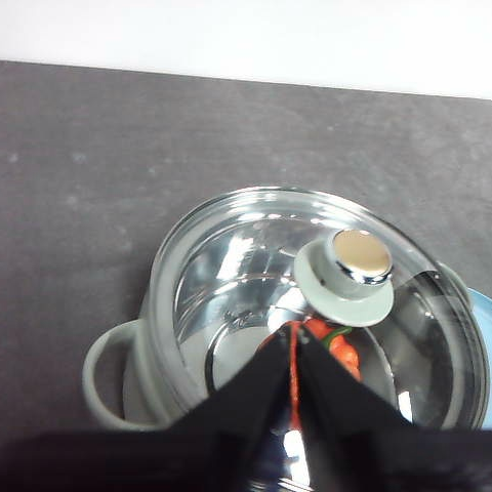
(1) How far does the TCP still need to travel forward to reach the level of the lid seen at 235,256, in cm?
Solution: ~24.2 cm
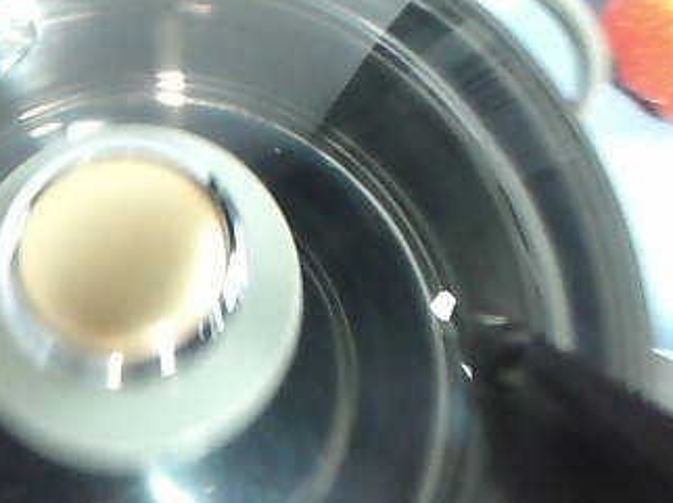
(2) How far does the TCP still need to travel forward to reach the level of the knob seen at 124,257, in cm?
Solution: ~4.5 cm
